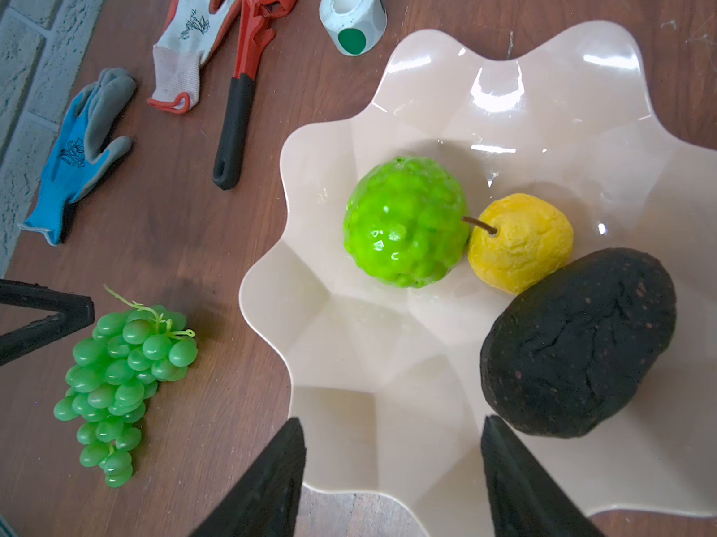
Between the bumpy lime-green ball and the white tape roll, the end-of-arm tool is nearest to the bumpy lime-green ball.
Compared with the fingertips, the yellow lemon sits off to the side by 61mm right.
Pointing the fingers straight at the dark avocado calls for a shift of 71mm right and 7mm up.
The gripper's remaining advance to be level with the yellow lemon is 70mm.
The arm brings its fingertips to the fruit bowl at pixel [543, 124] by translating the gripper 89mm right, 76mm up and 127mm forward.
